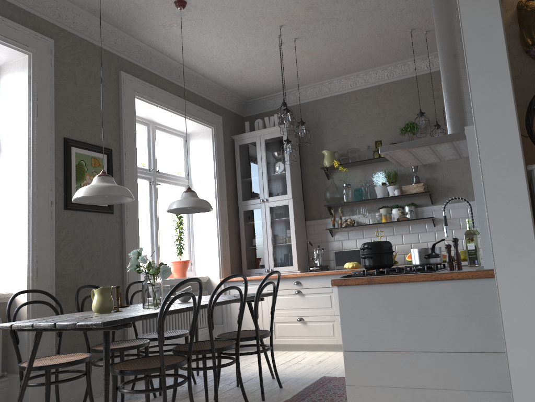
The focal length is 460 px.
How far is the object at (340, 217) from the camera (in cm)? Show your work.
Edge pixels: (340, 207), (339, 227)
Real size ≈ 25.0 cm
Size in the image = √((340 − 339)² + (227 − 207)²) = 20 px
Distance = focal length × real size ÷ size in the image = 460 × 25.0 ÷ 20 = 575.0 cm
